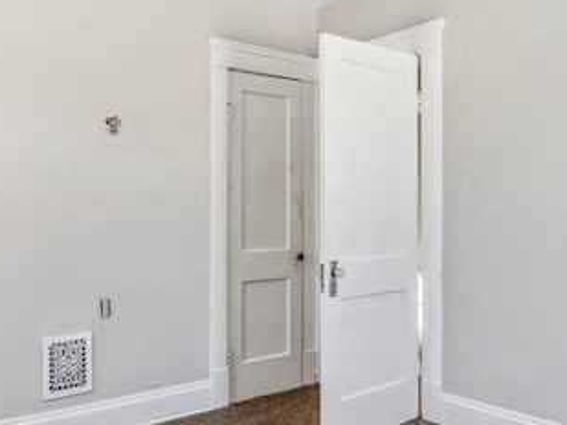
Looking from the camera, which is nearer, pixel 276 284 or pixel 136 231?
pixel 136 231

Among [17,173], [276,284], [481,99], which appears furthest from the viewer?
[276,284]

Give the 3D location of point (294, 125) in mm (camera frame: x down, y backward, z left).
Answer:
(-587, -3893, -56)

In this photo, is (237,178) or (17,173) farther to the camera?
(237,178)

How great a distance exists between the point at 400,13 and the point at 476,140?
929 mm

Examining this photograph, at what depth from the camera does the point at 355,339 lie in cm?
299

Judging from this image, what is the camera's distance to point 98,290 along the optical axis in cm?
293

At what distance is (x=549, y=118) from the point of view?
2.90 metres

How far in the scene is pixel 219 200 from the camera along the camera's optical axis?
3457 mm

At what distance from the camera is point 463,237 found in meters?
3.20

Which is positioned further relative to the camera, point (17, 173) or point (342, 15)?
point (342, 15)

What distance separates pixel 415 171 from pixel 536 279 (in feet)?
2.77

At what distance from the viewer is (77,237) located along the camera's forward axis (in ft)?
9.39

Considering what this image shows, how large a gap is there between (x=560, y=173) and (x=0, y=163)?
2668 millimetres

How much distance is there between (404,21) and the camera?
11.5 ft

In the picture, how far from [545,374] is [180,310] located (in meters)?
1.91

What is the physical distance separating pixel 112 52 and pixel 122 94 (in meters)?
0.23

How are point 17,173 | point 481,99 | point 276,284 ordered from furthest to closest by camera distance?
point 276,284
point 481,99
point 17,173

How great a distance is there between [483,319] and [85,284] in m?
2.11

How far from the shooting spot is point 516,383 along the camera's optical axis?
118 inches

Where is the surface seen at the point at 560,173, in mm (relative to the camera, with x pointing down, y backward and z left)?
(-180, -2859, -1277)

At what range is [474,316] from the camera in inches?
124

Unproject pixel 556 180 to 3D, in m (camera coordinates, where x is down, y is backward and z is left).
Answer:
(-0.15, -2.87, -1.27)
